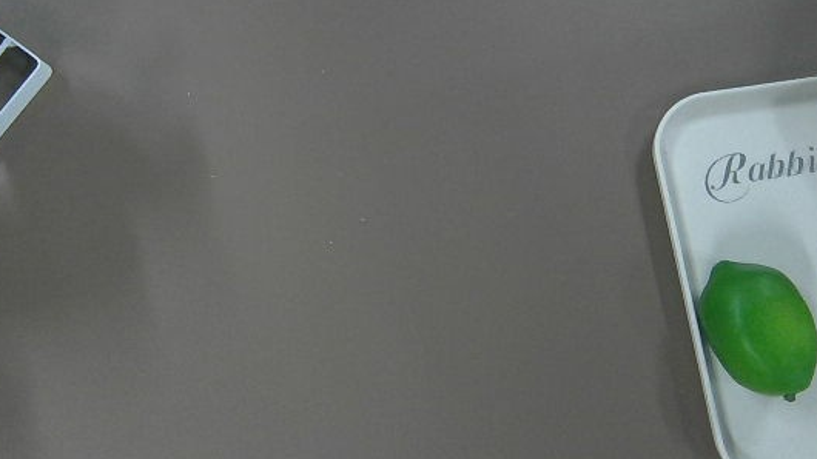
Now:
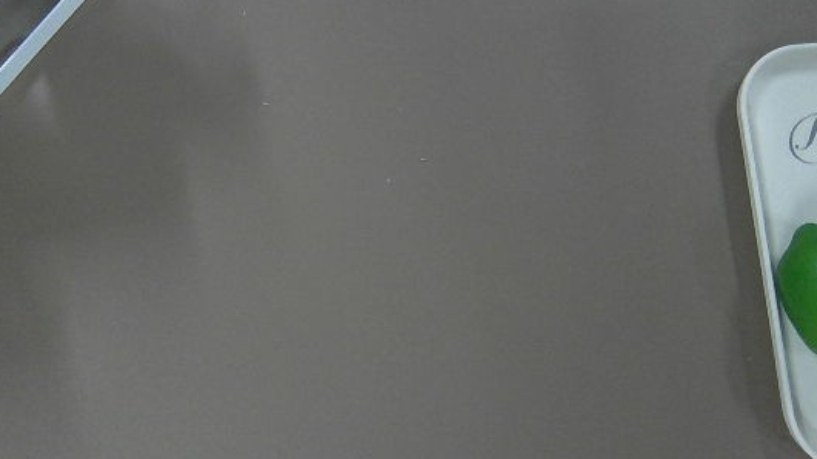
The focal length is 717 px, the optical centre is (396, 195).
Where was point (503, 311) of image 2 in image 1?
[445, 361]
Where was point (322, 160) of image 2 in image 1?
[269, 227]
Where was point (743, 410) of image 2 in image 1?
[678, 441]
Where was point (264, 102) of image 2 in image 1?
[211, 175]
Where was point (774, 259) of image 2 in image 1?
[695, 295]
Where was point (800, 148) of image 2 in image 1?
[716, 188]
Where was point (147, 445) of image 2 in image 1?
out of view
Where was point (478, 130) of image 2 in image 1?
[413, 189]
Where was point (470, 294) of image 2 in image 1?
[414, 346]
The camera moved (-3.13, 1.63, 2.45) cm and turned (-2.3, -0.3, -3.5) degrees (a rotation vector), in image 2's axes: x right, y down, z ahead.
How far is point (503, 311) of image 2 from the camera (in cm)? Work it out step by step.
Same point in image 1: (445, 361)
Lens distortion: small
With the camera's turn undone = (445, 361) rotated by (2.3, 0.3, 3.5) degrees = (439, 334)
Shift in x = 439 - 503 = -64 px
Pixels from centre = 439 - 396 = 43 px
Depth = (focal length × move right - pixels from centre × move ahead) / shift = (717 × (-3.13) - 43 × 2.45) / (-64) = (-2244.21 - 105.35) / (-64) = -2349.56 / (-64) = 36.7 cm
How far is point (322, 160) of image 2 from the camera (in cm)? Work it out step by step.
Same point in image 1: (269, 227)
Lens distortion: small
With the camera's turn undone = (269, 227) rotated by (2.3, 0.3, 3.5) degrees = (272, 191)
Shift in x = 272 - 322 = -50 px
Pixels from centre = 272 - 396 = -124 px
Depth = (focal length × move right - pixels from centre × move ahead) / shift = (717 × (-3.13) - (-124) × 2.45) / (-50) = (-2244.21 - (-303.8)) / (-50) = -1940.41 / (-50) = 38.8 cm
